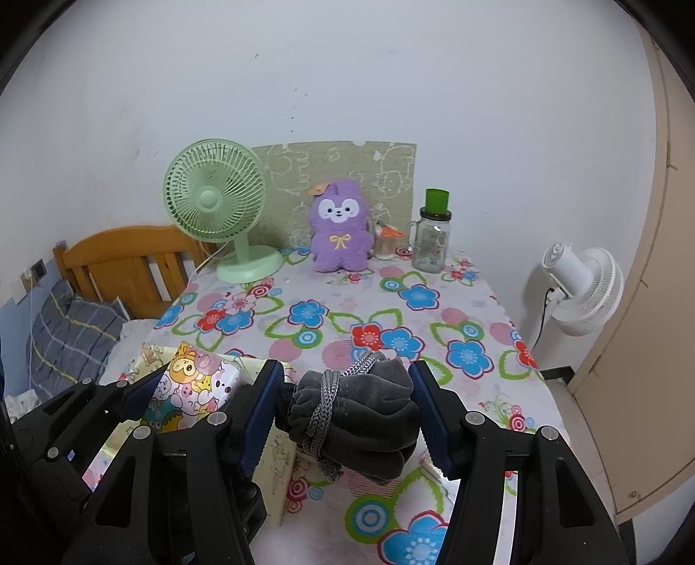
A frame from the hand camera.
How far from the camera would you say the floral table at 348,312 is? Measure in m. Round it.
It's roughly 0.49 metres from the lens.

How far from the camera would you say pixel 276,170 is? Measure in m. Round it.
It's roughly 0.62 metres from the lens.

How far from the camera would you say pixel 227,363 is? Measure in m. Round it.
It's roughly 0.13 metres from the lens.

How far from the camera would you say pixel 389,152 is? Measure in m. Round it.
It's roughly 0.59 metres from the lens.

How far from the camera would you say pixel 315,427 is? Measure in m. Round it.
It's roughly 0.09 metres from the lens.

